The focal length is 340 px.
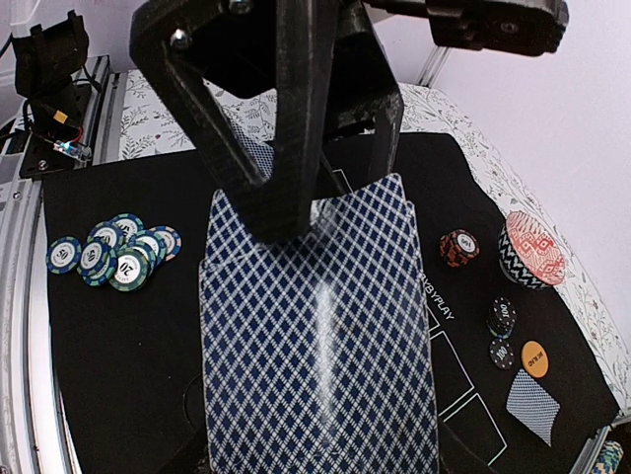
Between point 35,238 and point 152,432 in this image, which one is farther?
point 35,238

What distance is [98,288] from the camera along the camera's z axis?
0.807 ft

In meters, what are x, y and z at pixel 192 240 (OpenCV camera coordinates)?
(-0.118, 0.005, 0.304)

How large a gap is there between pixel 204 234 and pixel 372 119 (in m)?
0.213

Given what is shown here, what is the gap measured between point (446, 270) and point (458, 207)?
12.4 centimetres

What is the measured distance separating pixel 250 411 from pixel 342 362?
0.075 ft

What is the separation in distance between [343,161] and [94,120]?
0.357 meters

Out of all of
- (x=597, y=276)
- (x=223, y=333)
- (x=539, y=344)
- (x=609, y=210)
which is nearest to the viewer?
(x=223, y=333)

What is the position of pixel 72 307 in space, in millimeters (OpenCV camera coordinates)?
(-207, 61, 228)

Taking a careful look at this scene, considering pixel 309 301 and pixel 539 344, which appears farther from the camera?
pixel 539 344

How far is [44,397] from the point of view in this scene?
0.179 m

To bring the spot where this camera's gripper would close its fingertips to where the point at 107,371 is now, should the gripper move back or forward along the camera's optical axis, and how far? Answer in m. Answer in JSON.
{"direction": "forward", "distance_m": 0.118}

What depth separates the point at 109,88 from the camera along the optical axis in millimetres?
442

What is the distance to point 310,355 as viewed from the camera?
0.072 m

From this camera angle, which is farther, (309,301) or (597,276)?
(597,276)

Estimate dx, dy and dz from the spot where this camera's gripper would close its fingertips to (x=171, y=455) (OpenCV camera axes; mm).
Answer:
(-107, 107, 98)

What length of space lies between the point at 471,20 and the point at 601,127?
21.92 inches

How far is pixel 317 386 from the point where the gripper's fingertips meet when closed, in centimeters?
3.1

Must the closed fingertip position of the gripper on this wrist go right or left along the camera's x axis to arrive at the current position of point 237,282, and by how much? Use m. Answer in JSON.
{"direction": "left", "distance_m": 0.021}

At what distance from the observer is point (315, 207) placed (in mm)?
91

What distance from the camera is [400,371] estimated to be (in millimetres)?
70

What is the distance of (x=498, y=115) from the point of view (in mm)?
624

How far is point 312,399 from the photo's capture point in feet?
0.220

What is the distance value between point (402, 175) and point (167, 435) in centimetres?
41.4

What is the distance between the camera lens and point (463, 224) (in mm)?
438

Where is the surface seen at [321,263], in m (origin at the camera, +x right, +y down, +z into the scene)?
(0.001, 0.007, 0.084)

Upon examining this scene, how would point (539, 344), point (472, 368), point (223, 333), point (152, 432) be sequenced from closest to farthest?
point (223, 333) < point (152, 432) < point (472, 368) < point (539, 344)
